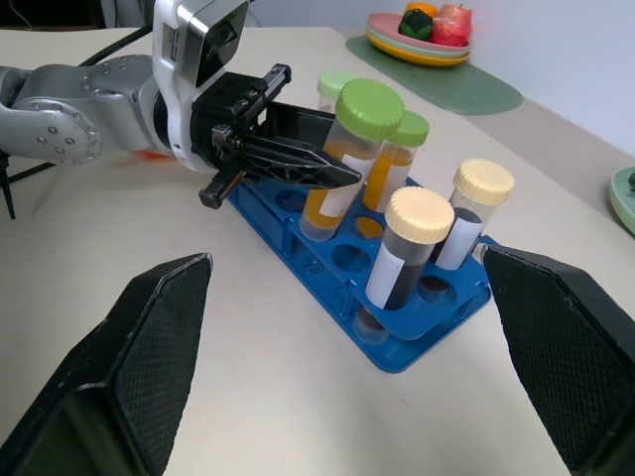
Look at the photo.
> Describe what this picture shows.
A robot arm's black gripper reaches for a green-capped tube in a blue rack on a pale table, with other capped tubes beside it and colourful plates in the background.
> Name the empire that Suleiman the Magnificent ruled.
Suleiman the Magnificent ruled the Ottoman Empire.
> Estimate depth: the blue rack at (x=397, y=328).
23.4 centimeters
> quick q: the surface at (x=582, y=412) farther from cam than the yellow-orange test tube at (x=347, y=149)? Yes or no?
no
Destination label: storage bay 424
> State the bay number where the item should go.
It should go to storage bay 424.
> distance camera the surface at (x=117, y=341)
6.1 centimeters
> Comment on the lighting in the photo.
Bright and fairly even.
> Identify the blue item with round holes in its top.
It is a rack for holding tubes.
